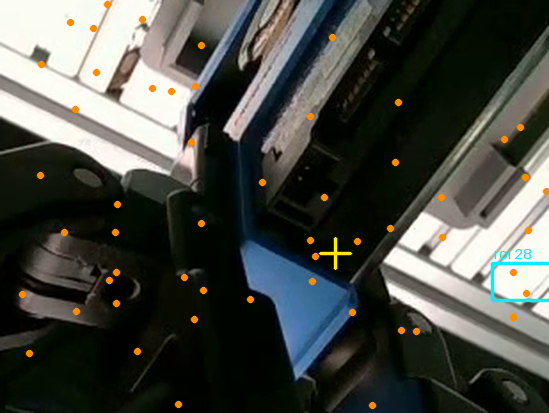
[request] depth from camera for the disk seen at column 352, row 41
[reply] 0.128 m
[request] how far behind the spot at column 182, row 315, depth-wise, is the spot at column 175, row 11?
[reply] 0.237 m
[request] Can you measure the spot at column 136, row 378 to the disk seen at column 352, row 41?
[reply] 0.070 m
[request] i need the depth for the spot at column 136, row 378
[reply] 0.099 m
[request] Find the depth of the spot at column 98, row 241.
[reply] 0.108 m
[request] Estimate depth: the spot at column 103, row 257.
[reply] 0.107 m
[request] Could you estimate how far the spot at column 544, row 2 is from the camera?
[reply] 0.117 m
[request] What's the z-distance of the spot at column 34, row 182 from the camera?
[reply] 0.102 m
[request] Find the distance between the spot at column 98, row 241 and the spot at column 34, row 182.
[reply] 0.013 m
